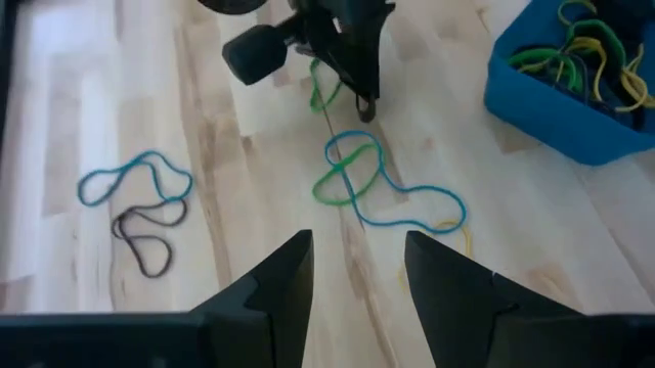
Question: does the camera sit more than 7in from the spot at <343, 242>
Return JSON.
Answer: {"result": true}

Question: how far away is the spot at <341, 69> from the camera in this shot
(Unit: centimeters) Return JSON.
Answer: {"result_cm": 27.0}

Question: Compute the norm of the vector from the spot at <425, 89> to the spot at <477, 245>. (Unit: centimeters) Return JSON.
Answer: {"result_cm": 15.1}

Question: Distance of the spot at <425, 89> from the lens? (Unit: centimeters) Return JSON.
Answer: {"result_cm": 31.3}

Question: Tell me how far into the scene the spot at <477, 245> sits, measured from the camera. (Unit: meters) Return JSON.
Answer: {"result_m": 0.259}

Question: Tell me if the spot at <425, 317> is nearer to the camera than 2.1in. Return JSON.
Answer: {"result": false}

